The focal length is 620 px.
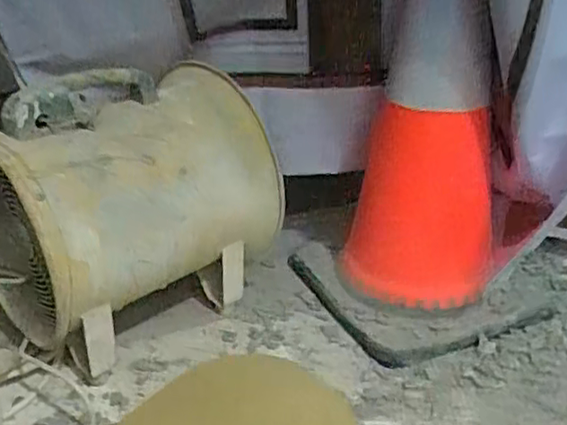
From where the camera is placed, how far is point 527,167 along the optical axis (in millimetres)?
977

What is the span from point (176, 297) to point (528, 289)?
61.8 centimetres

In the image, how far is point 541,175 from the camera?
100.1cm

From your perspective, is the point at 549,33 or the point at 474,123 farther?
the point at 474,123

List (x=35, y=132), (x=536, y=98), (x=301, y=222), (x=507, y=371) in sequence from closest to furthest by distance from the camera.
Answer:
(x=35, y=132) < (x=536, y=98) < (x=507, y=371) < (x=301, y=222)

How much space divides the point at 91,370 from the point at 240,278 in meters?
0.271

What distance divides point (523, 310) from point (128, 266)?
2.144 ft

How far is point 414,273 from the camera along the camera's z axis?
1.175m

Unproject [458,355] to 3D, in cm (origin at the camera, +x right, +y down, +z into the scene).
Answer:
(27.3, 22.3, 99.0)

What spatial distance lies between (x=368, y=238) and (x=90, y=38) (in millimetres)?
596

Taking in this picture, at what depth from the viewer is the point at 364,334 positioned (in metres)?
1.007

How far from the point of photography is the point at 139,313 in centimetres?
100.6

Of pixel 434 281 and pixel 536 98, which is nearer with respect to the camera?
pixel 536 98

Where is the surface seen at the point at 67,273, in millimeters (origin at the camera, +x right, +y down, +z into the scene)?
(-261, 75, 744)

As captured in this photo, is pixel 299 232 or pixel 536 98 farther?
pixel 299 232

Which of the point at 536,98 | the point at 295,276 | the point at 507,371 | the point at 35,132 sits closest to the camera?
the point at 35,132

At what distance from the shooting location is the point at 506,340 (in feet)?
3.354

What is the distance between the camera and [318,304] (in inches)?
42.66

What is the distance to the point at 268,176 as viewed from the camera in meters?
1.010

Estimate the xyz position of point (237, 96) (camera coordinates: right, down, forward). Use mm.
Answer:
(-65, -163, 875)

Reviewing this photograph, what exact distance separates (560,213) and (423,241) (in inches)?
9.58

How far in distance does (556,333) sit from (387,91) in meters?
0.487

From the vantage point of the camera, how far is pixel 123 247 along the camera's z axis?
815 mm
